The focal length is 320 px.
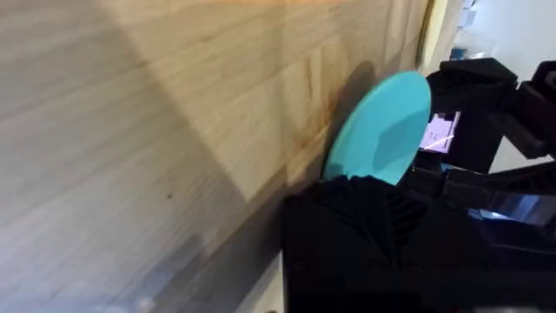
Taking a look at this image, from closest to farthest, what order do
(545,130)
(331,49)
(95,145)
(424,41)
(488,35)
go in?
1. (95,145)
2. (331,49)
3. (545,130)
4. (424,41)
5. (488,35)

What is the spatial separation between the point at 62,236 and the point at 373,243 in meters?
0.114

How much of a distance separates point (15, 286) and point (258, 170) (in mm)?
82

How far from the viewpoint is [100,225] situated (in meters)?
0.071

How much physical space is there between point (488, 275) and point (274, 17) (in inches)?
4.49

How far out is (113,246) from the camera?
7.6 cm

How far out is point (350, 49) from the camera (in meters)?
0.180

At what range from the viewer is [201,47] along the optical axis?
82mm

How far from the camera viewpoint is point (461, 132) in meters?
2.207

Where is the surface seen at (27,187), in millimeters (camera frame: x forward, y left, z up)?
(56, 44, -5)

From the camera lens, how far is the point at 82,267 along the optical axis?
0.229 feet

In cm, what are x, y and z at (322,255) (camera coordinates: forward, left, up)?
(13.1, -1.9, -3.9)

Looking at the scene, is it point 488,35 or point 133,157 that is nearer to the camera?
point 133,157

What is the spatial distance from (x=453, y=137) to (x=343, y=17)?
2410mm

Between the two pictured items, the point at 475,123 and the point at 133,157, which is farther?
the point at 475,123

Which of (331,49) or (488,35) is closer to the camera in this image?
(331,49)

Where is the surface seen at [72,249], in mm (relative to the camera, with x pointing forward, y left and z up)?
(67, 43, -19)

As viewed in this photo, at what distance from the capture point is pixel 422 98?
20.6 cm

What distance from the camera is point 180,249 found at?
0.098m

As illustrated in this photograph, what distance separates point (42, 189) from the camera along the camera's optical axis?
0.191 feet

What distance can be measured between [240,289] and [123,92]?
10.6 centimetres

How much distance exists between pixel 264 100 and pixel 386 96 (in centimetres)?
10.2

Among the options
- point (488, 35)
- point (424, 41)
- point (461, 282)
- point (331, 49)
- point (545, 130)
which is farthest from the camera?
point (488, 35)
